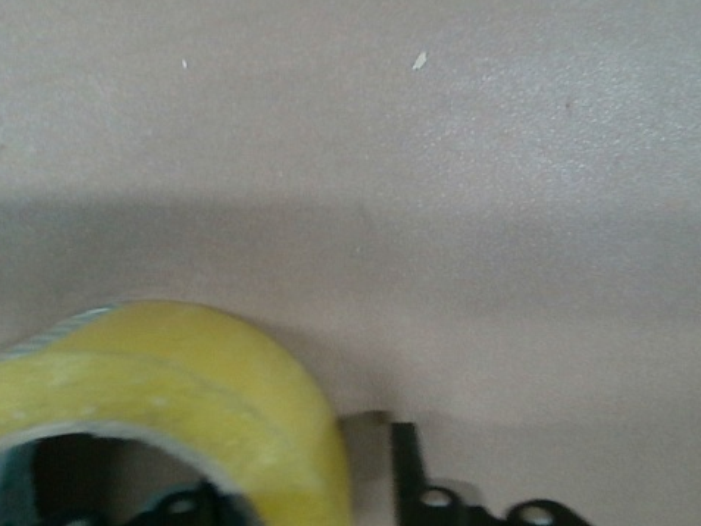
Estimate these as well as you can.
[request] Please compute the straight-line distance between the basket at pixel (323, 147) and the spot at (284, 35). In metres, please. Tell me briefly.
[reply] This photo doesn't show any basket.
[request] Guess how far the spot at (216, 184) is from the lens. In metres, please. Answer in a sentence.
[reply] Judging by eye, the spot at (216, 184) is 0.152 metres from the camera.
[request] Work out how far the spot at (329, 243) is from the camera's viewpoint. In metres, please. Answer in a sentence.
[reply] The range from the camera to the spot at (329, 243) is 0.154 metres.
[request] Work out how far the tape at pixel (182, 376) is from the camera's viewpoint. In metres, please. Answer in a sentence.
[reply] The camera depth at the tape at pixel (182, 376) is 0.108 metres.
